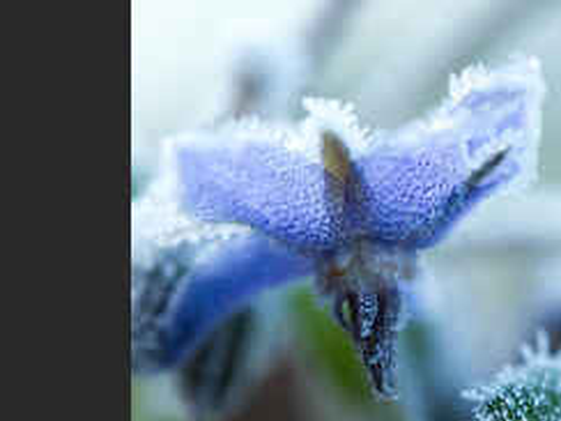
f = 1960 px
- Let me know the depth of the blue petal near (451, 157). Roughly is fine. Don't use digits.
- Eleven centimetres.
